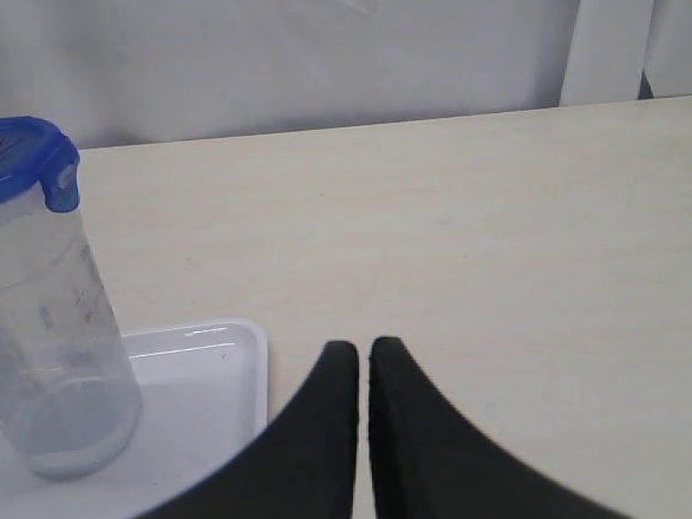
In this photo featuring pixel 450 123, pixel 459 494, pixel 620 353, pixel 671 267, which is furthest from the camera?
pixel 450 123

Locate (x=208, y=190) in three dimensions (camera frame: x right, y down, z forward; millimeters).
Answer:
(-142, -72, 600)

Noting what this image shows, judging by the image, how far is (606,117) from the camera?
701mm

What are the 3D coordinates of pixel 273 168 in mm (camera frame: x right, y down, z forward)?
(-80, -101, 636)

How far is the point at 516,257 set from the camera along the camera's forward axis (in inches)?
18.68

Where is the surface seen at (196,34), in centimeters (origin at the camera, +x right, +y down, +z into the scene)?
(-17.0, -25.7, 66.2)

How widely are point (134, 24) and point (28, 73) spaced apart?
13.9cm

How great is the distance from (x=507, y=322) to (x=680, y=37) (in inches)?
19.91

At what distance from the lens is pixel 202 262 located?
492 millimetres

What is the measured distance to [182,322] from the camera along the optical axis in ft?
1.407

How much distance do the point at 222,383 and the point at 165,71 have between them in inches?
17.62

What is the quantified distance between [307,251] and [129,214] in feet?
0.642

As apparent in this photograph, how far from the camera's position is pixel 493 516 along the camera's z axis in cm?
5.7

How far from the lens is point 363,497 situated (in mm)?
314

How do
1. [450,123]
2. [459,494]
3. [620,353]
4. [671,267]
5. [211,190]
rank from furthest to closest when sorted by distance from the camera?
[450,123] → [211,190] → [671,267] → [620,353] → [459,494]

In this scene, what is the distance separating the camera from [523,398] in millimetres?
356

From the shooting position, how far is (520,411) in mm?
349

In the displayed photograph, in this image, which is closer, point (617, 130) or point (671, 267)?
point (671, 267)

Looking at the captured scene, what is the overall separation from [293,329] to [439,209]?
20.3 cm

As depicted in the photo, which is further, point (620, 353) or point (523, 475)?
point (620, 353)

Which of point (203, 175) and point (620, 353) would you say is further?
point (203, 175)

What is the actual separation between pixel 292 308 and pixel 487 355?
0.145 m

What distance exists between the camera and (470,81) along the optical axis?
0.718m
